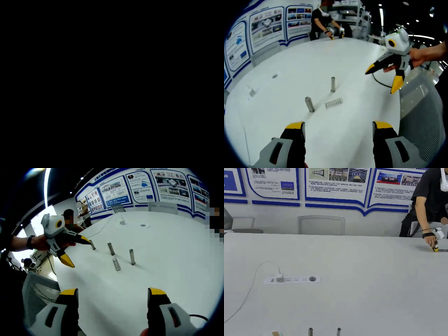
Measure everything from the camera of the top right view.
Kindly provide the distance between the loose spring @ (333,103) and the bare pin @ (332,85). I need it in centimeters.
5.9 centimeters.
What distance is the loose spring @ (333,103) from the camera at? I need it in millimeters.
233 millimeters.
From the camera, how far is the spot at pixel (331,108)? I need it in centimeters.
21.9 centimeters.
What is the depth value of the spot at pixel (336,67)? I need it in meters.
0.402 meters.
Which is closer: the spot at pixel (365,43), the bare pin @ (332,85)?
The bare pin @ (332,85).
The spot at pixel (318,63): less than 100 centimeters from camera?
Yes.
